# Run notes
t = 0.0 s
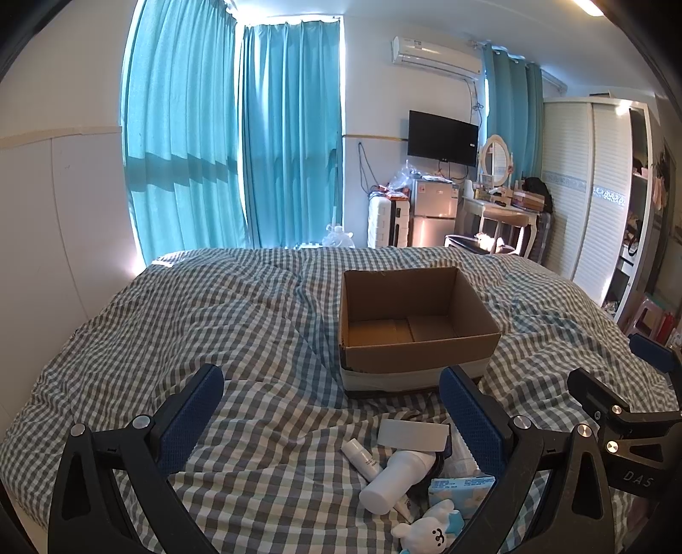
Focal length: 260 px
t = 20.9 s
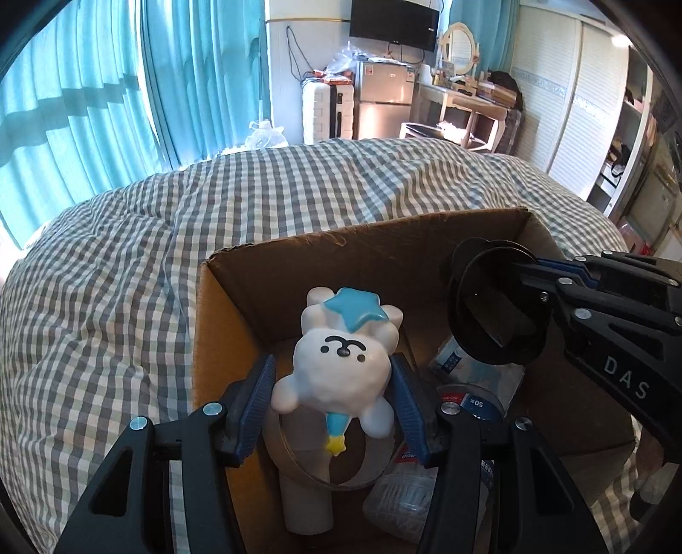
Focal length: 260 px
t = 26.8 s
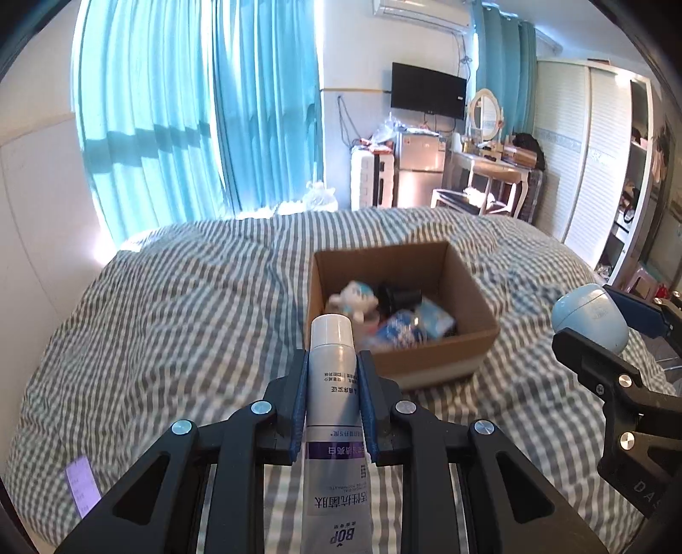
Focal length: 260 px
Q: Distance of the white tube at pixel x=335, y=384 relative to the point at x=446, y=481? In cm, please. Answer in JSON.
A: {"estimate_cm": 6.0}
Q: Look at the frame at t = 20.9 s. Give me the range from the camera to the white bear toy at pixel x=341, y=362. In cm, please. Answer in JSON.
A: {"estimate_cm": 10.1}
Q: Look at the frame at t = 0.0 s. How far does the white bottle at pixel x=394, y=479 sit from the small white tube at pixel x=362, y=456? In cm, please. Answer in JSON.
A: {"estimate_cm": 4.8}
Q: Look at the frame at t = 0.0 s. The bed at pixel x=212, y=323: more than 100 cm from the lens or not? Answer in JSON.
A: {"estimate": false}
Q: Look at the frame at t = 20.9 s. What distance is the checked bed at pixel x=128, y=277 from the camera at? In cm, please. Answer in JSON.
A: {"estimate_cm": 22.4}
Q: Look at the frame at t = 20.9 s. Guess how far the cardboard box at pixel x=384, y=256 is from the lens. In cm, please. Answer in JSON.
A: {"estimate_cm": 15.5}
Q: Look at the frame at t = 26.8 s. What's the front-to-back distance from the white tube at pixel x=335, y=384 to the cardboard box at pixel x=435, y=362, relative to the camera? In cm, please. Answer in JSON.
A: {"estimate_cm": 17.0}
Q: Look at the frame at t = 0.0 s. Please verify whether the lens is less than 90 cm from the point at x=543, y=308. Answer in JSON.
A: {"estimate": true}
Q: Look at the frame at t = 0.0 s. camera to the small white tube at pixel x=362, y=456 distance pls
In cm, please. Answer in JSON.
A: {"estimate_cm": 23.0}
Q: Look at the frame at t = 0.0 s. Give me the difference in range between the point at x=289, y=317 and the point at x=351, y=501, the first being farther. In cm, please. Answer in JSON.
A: {"estimate_cm": 33.1}
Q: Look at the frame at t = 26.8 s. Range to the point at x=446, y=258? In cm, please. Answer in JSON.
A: {"estimate_cm": 39.5}
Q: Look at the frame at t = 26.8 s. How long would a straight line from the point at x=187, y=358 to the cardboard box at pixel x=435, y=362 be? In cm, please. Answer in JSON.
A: {"estimate_cm": 29.5}
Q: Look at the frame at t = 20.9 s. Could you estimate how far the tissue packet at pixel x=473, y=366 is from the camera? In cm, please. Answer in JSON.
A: {"estimate_cm": 16.9}
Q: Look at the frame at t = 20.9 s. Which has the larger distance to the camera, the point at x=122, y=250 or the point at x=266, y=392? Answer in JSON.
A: {"estimate": "point at x=122, y=250"}
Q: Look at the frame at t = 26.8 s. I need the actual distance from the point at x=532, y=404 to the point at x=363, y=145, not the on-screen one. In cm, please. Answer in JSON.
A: {"estimate_cm": 208.6}
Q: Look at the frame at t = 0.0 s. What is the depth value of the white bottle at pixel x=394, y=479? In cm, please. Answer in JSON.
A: {"estimate_cm": 18.9}
